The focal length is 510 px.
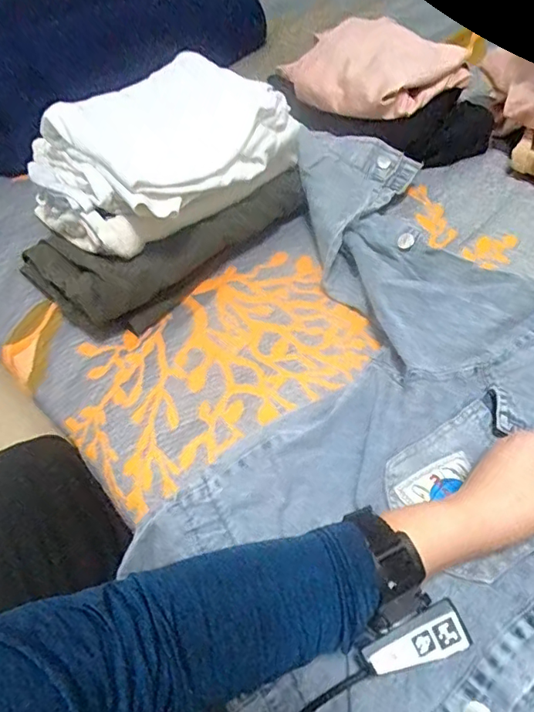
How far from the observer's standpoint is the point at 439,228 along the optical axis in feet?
1.877

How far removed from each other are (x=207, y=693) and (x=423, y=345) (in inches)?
12.30

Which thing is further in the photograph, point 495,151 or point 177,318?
point 495,151

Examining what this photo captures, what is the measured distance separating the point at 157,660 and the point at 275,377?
25.8 centimetres

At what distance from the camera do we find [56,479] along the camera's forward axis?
49.3 centimetres

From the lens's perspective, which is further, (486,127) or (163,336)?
(486,127)

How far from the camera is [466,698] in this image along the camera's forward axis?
31.9 cm

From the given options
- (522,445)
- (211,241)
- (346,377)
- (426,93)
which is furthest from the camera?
(426,93)

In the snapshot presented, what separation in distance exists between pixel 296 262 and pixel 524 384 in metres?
0.253

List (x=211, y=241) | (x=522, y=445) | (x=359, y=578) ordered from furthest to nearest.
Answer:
(x=211, y=241) > (x=522, y=445) > (x=359, y=578)

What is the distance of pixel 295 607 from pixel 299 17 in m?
0.868

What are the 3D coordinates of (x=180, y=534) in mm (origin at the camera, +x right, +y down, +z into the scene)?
(-67, 138, 394)

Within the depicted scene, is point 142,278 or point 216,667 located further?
point 142,278

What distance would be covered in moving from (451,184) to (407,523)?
1.428ft

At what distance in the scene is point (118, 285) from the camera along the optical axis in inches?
18.72

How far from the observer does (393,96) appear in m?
0.570

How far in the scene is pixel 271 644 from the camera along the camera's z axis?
29.3 cm

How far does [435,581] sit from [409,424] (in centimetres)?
11.7

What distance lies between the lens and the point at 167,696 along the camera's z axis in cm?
26.7

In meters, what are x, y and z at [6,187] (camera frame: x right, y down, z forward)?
(-0.346, -0.224, 0.674)

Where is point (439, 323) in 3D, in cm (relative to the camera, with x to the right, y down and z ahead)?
(15.5, -2.9, 45.7)

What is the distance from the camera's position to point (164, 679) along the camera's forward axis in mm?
267

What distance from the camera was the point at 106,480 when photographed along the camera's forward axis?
0.453 m
